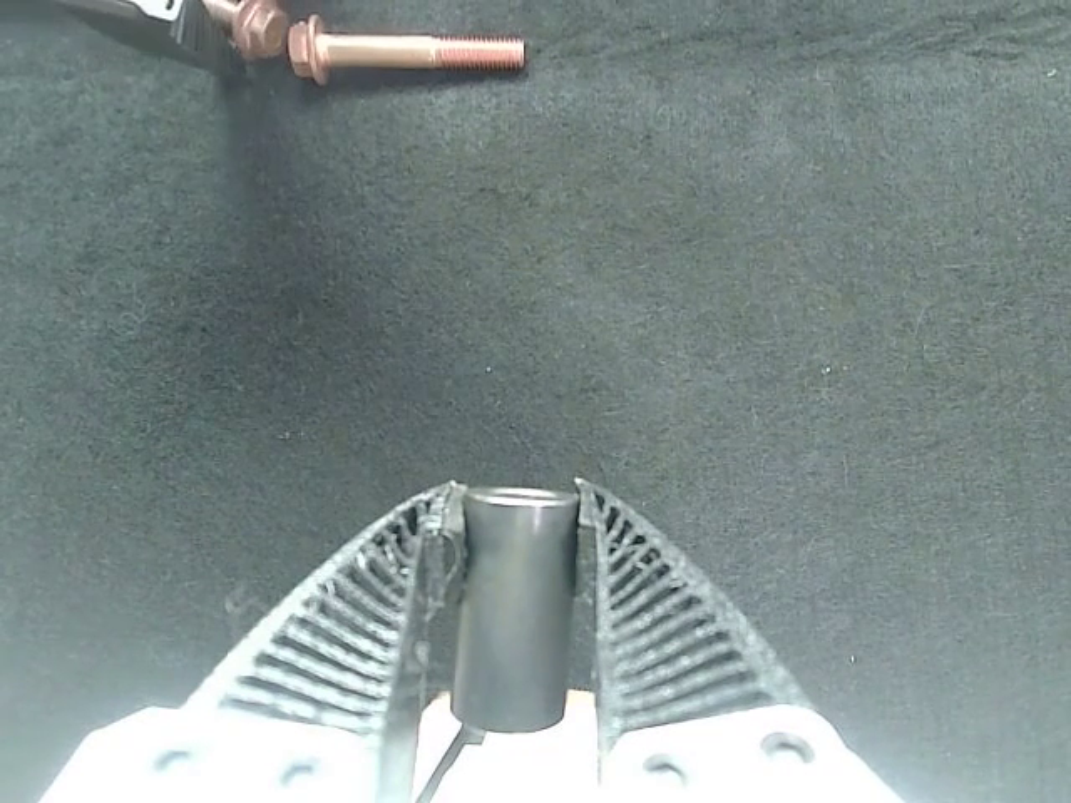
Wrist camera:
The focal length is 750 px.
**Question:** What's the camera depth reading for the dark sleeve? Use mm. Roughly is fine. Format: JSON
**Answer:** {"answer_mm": 121}

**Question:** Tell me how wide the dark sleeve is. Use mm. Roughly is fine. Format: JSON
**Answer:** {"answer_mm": 18}

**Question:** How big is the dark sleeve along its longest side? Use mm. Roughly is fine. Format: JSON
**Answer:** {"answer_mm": 39}

